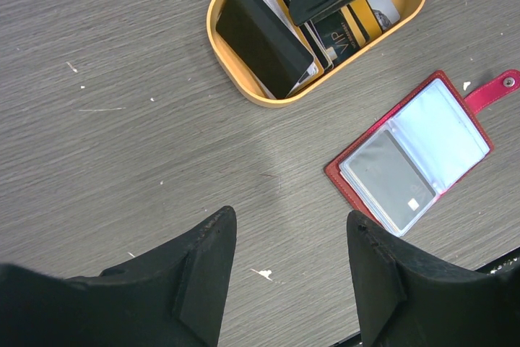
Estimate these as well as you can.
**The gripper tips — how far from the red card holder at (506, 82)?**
28.2 cm

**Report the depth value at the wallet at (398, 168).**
30.2 cm

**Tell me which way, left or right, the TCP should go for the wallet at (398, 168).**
Right

